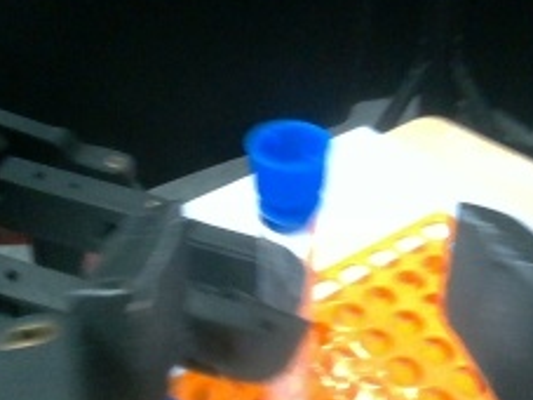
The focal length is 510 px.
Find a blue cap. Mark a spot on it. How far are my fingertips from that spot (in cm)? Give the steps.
Where the fingertips would meet: pixel (306, 242), depth ~ 11.2 cm
Blue cap: pixel (287, 144), depth ~ 10.5 cm
Ahead = object depth - fingertip depth = 10.5 - 11.2 = -0.7 cm
Right of the fingertips ~ -0.5 cm
Down from the fingertips ~ -2.1 cm
Straight-line distance = sqrt(ahead**2 + right**2 + down**2) = sqrt((-0.7)**2 + (-0.5)**2 + (-2.1)**2) = 2.3 cm
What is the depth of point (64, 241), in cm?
15.4
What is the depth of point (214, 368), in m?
0.128
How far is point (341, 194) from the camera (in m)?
0.456
